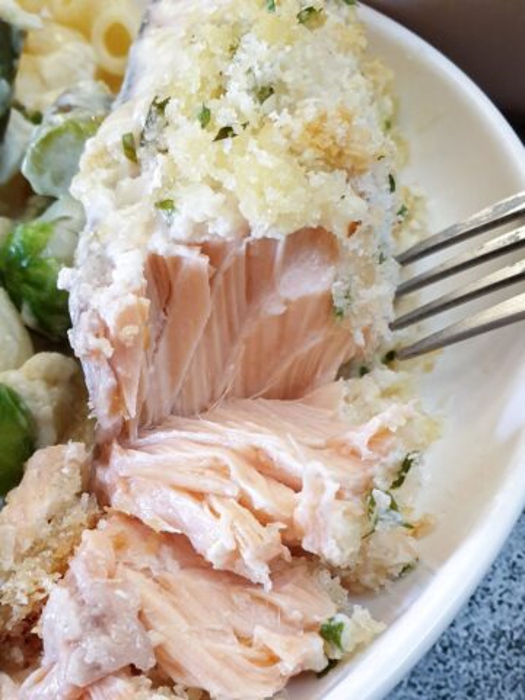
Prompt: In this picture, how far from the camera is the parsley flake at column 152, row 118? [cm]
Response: 24.4 centimeters

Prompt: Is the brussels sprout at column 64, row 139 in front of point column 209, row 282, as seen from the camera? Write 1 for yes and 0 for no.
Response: 0

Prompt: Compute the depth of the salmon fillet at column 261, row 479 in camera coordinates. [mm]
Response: 224 millimeters

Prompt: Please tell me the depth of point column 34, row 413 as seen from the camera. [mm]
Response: 252 millimeters

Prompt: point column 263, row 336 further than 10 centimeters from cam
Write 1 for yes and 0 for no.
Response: 1

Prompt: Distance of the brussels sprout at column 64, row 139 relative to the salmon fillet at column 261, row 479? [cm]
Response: 8.5 centimeters

